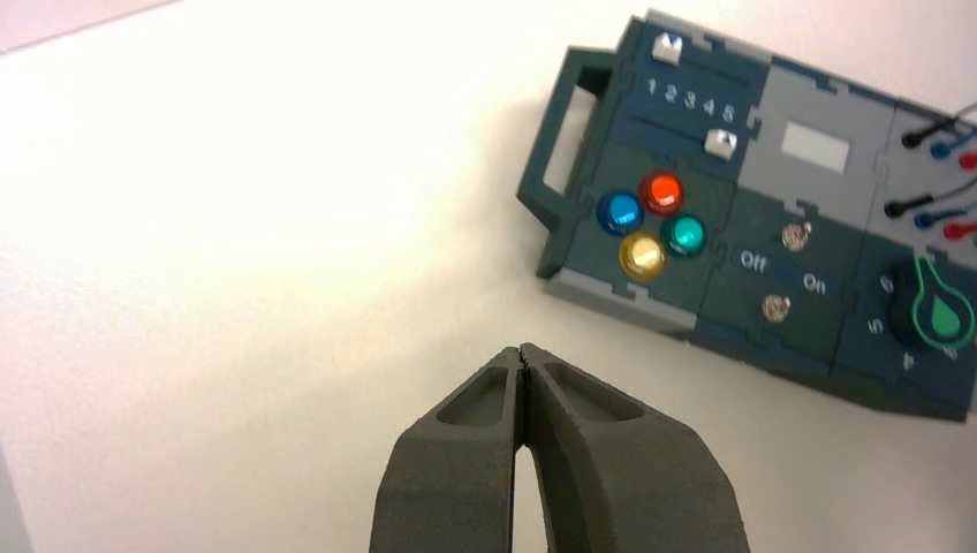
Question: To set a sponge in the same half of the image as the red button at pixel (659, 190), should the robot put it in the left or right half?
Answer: right

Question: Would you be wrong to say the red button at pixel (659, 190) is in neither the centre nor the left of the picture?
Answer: no

